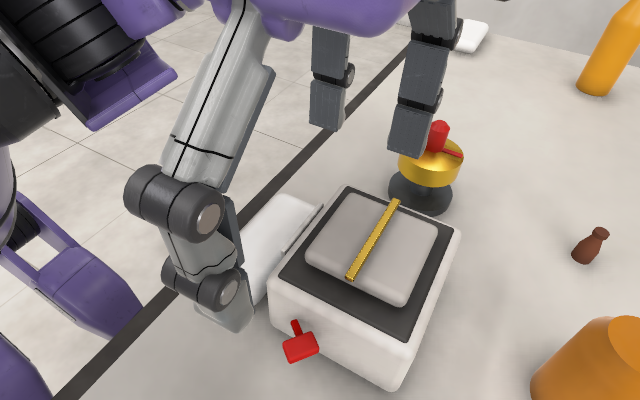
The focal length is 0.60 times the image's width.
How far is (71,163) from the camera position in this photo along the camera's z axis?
1937mm

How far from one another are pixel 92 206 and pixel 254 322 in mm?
1593

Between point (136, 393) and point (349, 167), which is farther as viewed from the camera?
point (349, 167)

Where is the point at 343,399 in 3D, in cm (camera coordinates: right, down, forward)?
(2.4, 20.6, 40.1)

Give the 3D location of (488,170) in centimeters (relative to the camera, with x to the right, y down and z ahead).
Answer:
(29.4, -5.1, 67.9)

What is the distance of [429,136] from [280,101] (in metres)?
2.02

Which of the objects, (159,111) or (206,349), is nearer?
(206,349)

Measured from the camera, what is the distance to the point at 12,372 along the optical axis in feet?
2.05

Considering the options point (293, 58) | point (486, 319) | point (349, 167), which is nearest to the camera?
point (486, 319)

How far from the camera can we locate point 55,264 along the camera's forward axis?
2.344 ft

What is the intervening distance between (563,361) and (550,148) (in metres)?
0.49

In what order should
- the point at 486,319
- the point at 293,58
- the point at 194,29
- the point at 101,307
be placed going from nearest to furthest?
1. the point at 486,319
2. the point at 101,307
3. the point at 293,58
4. the point at 194,29

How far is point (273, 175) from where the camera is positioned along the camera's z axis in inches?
76.44

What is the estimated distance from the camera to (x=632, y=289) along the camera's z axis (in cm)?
51.4

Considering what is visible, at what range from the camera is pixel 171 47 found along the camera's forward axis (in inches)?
114.93

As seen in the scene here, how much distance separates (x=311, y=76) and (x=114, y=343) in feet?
8.15

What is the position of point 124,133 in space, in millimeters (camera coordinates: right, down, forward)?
(-1071, -364, 2133)

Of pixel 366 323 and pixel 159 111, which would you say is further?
pixel 159 111

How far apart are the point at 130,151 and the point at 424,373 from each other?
78.42 inches

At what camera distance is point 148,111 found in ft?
7.54

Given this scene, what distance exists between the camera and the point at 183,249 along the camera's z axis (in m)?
0.11

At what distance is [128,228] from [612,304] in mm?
1662

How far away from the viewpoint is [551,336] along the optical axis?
46.2 centimetres
